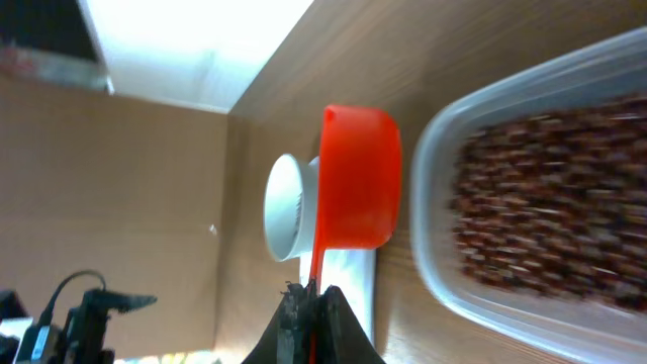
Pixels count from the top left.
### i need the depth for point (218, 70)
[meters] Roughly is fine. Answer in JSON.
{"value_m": 0.85}

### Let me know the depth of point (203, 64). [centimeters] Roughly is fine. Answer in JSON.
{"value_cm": 82}

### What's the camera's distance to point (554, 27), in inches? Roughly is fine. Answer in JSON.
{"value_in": 8}

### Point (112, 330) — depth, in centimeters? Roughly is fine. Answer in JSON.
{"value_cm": 98}

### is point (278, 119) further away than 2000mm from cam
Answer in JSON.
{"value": false}

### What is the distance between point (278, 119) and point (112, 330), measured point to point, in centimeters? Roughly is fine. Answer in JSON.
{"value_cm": 85}

